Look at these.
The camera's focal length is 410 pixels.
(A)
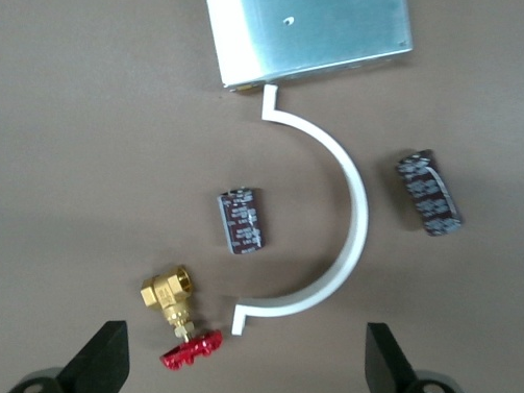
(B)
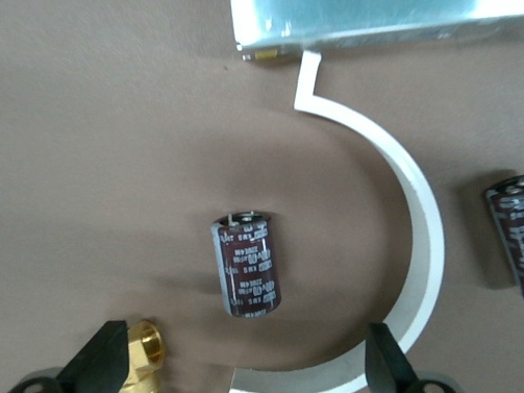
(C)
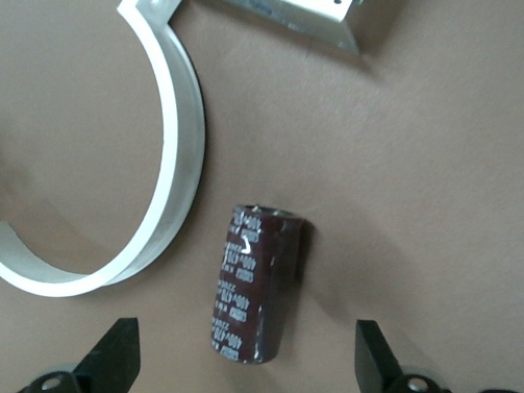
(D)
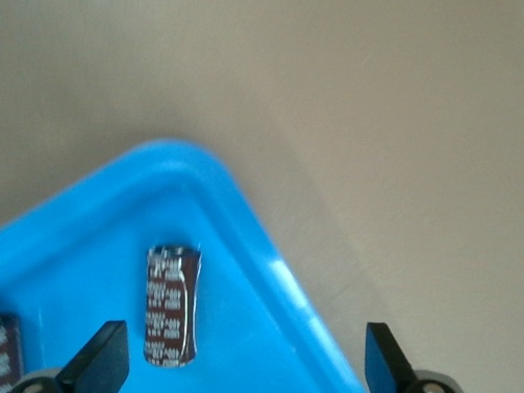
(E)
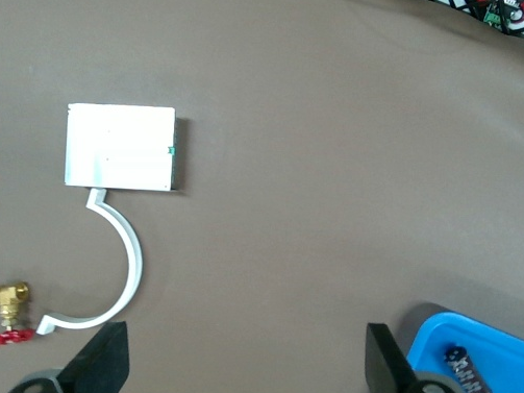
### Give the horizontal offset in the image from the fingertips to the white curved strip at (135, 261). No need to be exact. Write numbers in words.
Left by one hundred fifty-nine millimetres.

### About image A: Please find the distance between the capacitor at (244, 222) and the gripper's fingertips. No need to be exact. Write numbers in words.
One hundred forty-nine millimetres.

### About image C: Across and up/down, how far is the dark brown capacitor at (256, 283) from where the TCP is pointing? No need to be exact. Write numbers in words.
Right by four millimetres, up by twenty-six millimetres.

